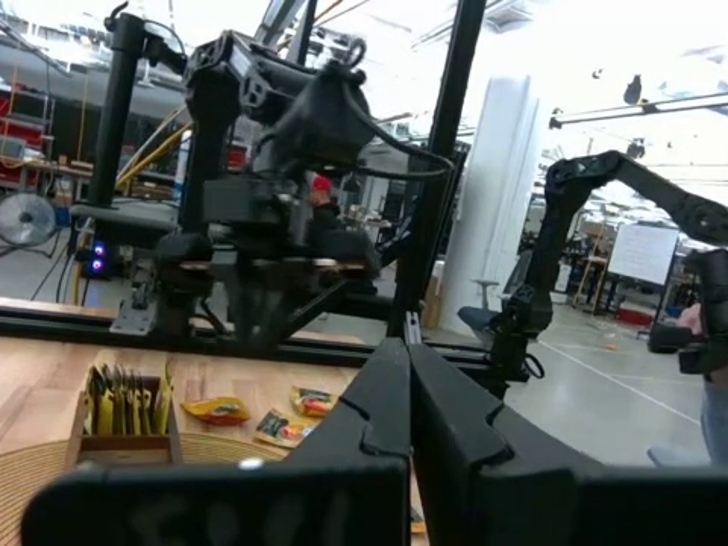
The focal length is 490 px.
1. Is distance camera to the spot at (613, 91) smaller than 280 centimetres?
No.
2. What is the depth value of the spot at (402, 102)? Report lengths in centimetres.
~457.6 centimetres.
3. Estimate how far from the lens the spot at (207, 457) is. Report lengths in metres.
~0.443 metres.
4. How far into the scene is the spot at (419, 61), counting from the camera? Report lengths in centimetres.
~447.0 centimetres.
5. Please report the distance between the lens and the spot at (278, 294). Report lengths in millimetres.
~401 millimetres.
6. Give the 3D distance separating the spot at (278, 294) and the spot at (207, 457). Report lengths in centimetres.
~17.1 centimetres.
